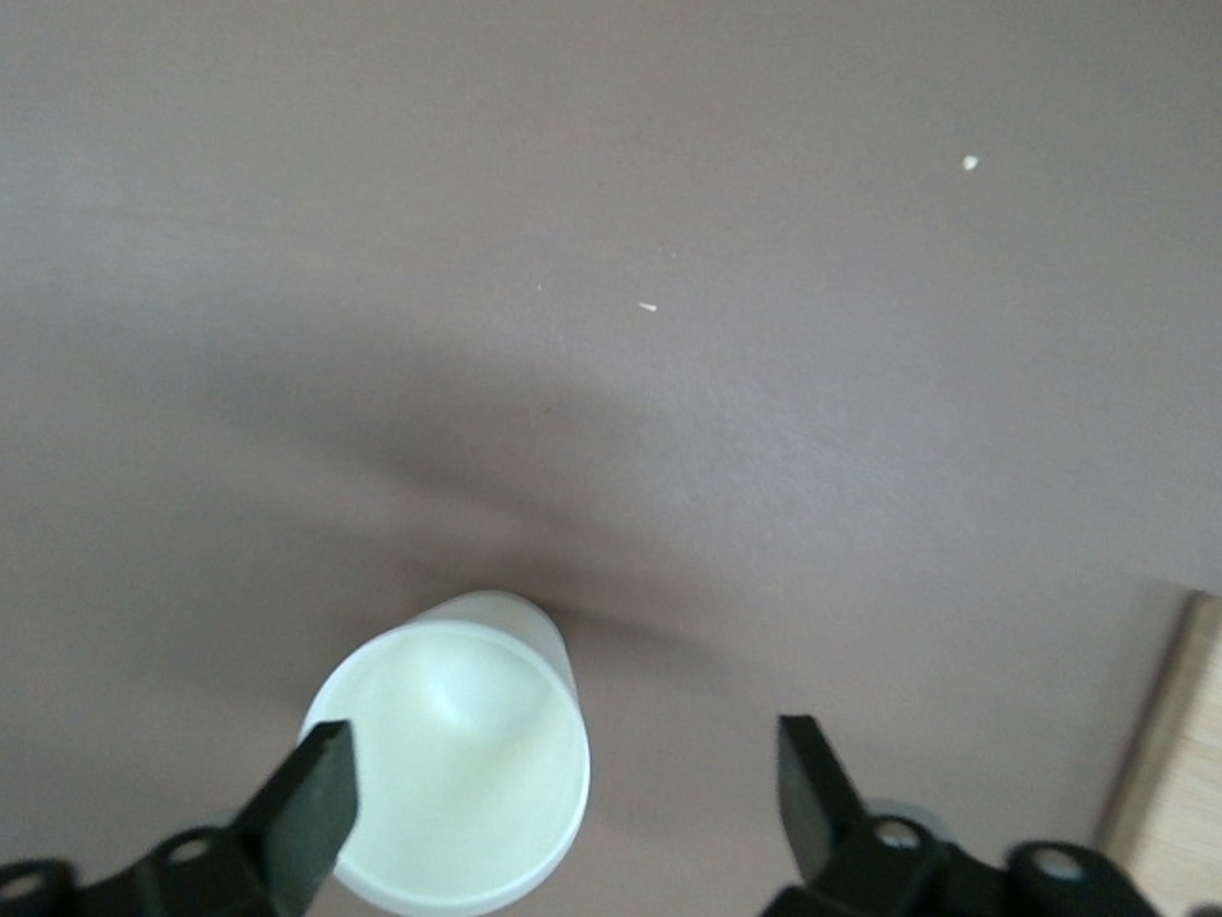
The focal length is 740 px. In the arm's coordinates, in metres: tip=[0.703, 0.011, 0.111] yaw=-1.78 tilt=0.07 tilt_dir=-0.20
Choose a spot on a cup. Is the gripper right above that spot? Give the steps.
Cup: at (461, 707)
Where the gripper would land: (576, 664)
Gap right in the image ≈ -0.044 m
Gap up in the image ≈ -0.031 m
Image right, in the arm's axes = (cos(yaw), sin(yaw)) = (cos(-1.78), sin(-1.78)) = (-0.208, -0.978)
Image up, in the arm's axes = (-sin(yaw), cos(yaw)) = (0.978, -0.208)
Move = gap right × image right + gap up × image up = -0.044 × (-0.208, -0.978) + (-0.031) × (0.978, -0.208) = (-0.021, 0.049) m
Goal = tip + move = (0.703, 0.011) + (-0.021, 0.049) = (0.682, 0.060) m
Distance to move = √((-0.021)² + 0.049²) = 0.053 m
Lined up (within 0.02 m)? 0.053 ≥ 0.02, so no
